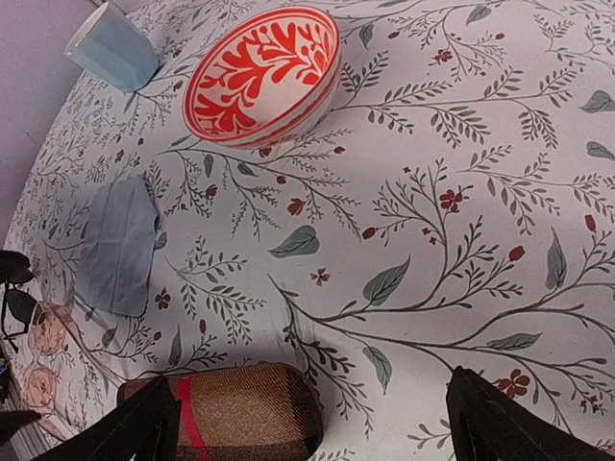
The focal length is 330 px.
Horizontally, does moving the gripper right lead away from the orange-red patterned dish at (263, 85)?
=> Yes
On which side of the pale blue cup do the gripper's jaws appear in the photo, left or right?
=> Right
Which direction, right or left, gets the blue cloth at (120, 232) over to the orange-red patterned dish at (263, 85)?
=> Right
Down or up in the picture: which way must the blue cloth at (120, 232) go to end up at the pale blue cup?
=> Up
